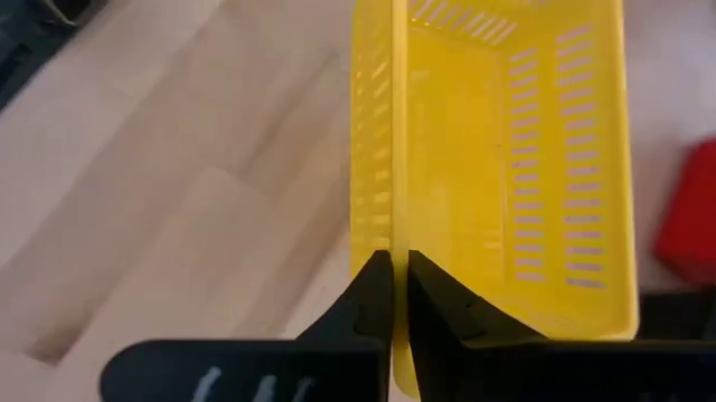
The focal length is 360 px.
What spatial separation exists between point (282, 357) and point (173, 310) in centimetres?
19.7

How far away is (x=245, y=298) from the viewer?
213 millimetres

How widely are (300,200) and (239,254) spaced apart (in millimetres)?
48

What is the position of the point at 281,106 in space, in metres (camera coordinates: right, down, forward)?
(-0.048, -0.060, 0.224)

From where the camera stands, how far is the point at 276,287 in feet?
0.719

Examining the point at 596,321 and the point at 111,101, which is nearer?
the point at 596,321

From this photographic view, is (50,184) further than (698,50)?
No

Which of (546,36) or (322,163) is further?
(322,163)

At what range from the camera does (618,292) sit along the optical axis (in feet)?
0.523

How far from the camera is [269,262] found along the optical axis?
218 millimetres

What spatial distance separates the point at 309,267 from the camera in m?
0.226

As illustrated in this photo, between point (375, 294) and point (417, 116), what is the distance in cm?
13.4

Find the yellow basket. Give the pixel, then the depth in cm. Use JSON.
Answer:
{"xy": [391, 228], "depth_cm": 10.4}

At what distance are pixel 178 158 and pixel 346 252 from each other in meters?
0.114

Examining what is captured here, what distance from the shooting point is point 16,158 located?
0.595ft

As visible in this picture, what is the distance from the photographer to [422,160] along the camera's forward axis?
0.617ft

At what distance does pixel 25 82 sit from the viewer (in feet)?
0.603

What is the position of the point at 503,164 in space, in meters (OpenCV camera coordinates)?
(0.083, -0.022, 0.207)
